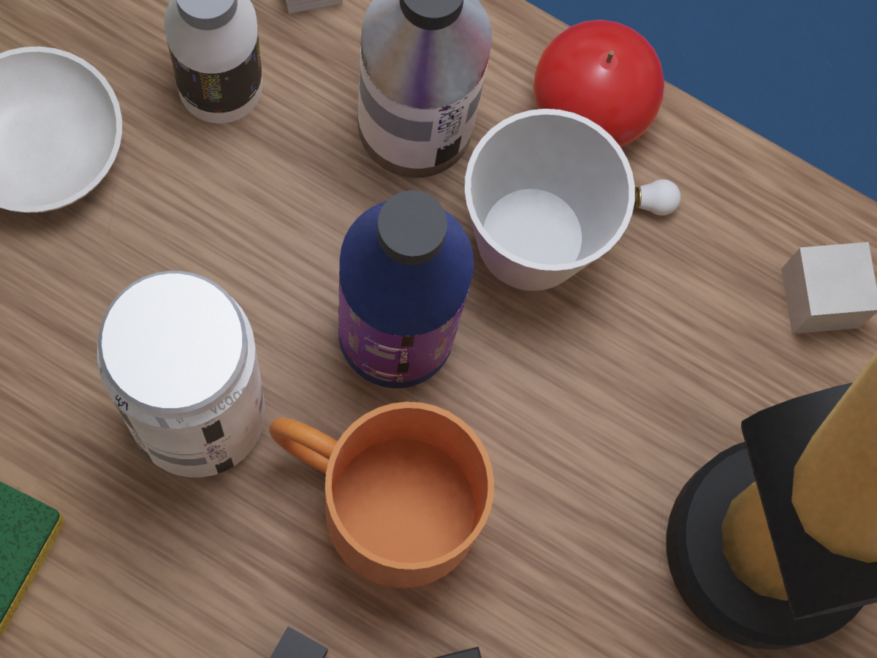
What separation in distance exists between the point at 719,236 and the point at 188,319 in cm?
32.8

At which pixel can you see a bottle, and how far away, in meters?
(402, 289), 0.741 meters

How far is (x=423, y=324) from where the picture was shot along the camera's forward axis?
759 millimetres

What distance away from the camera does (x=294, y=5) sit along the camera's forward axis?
3.029ft

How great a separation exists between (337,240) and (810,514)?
338 mm

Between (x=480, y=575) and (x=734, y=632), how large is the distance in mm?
132

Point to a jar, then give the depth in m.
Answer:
(183, 372), 0.721 m

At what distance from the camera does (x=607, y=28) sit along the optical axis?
877 mm

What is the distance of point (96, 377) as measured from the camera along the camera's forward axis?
0.87 m

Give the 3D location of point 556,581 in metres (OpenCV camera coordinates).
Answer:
(0.061, 0.131, 0.858)

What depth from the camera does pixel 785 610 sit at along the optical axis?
827 mm

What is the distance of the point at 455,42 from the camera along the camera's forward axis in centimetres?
78.6

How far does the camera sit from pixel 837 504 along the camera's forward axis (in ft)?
1.96

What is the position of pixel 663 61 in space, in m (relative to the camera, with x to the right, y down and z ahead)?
(0.246, -0.294, 1.810)

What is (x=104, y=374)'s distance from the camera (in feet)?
2.42

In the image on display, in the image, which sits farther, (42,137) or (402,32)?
(42,137)

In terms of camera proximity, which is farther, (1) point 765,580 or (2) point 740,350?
(2) point 740,350

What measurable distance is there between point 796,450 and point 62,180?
1.405ft
